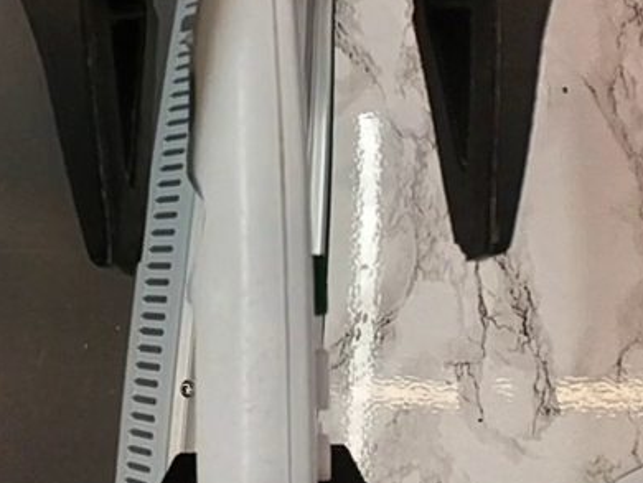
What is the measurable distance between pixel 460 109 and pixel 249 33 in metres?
0.044

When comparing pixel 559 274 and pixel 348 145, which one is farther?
pixel 348 145

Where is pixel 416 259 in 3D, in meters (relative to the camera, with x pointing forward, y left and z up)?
(0.293, -0.049, -0.010)

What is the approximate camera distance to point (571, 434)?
246 millimetres

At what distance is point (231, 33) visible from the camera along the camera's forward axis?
8.4cm

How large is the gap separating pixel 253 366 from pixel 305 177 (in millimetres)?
29

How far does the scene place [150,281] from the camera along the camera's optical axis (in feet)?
1.144

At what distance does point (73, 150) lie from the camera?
7.7 cm

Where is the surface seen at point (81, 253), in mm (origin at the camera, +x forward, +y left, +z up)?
(376, 168, -10)

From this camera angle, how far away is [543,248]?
10.64 inches

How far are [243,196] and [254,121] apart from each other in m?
0.012

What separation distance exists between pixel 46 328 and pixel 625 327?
36.5 centimetres

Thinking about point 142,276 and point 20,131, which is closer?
point 142,276

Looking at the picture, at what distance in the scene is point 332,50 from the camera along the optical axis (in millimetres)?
339

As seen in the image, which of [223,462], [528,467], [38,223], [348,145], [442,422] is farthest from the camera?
[38,223]

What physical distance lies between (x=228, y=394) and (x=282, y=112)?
0.042 m

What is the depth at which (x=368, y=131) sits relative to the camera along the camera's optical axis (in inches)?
12.53

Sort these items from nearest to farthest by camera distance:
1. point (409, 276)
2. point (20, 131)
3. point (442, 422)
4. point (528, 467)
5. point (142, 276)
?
point (528, 467) < point (442, 422) < point (409, 276) < point (142, 276) < point (20, 131)

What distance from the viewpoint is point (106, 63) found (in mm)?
79

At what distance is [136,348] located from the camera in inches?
13.43

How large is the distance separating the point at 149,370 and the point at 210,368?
276 millimetres

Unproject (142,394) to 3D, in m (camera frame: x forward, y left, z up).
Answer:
(0.332, 0.108, -0.097)

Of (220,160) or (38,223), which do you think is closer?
(220,160)
